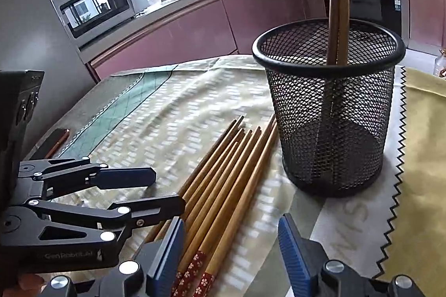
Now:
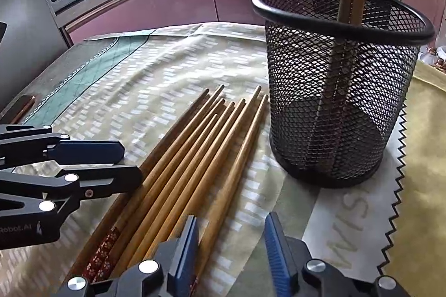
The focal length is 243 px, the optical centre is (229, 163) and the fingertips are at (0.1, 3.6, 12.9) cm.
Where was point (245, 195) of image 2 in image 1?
[261, 208]
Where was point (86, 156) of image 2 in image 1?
[122, 181]
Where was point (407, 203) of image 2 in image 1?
[404, 206]
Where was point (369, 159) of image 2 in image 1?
[366, 170]
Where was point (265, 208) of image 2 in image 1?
[278, 217]
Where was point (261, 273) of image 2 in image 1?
[277, 271]
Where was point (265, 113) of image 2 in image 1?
[276, 137]
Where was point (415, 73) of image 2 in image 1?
[413, 84]
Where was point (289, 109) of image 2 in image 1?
[294, 134]
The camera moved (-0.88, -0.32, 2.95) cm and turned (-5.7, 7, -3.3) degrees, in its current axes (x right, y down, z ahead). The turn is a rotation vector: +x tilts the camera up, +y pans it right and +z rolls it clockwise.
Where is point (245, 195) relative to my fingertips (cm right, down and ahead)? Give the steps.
In image 1: (261, 208)
Lens distortion: small
With the camera's turn undone = (261, 208) rotated by (5.7, -7, 3.3) degrees = (229, 184)
Shift in x = 229 - 245 = -16 px
Pixels from centre = 229 - 229 = 0 px
Depth = (focal length * move right - pixels from centre * move ahead) / shift = (243 * (-0.88) - 0 * 2.95) / (-16) = (-213.84 - 0) / (-16) = -213.84 / (-16) = 13.4 cm
Right of the camera = (x - centre x) * depth / focal length = (245 - 229) * 13.4 / 243 = 0.9 cm
Down from the camera = (y - centre y) * depth / focal length = (195 - 163) * 13.4 / 243 = 1.8 cm
From the fingertips = (right, down, depth) - fingertips = (0.9, 1.8, 13.4) - (0.1, 3.6, 12.9) = (0.8, -1.8, 0.5) cm
Would closing now pinch that exact spot? maybe
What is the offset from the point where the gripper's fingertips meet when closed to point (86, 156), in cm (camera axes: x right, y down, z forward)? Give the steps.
In image 1: (122, 181)
Lens distortion: too large to triangulate
Estimated depth: about 15.6 cm
Right of the camera: about -10.6 cm
Down from the camera: about -0.5 cm
From the fingertips = (right, down, depth) - fingertips = (-10.6, -0.5, 15.6) - (0.1, 3.6, 12.9) = (-10.7, -4.1, 2.7) cm
Would closing now pinch that exact spot? no
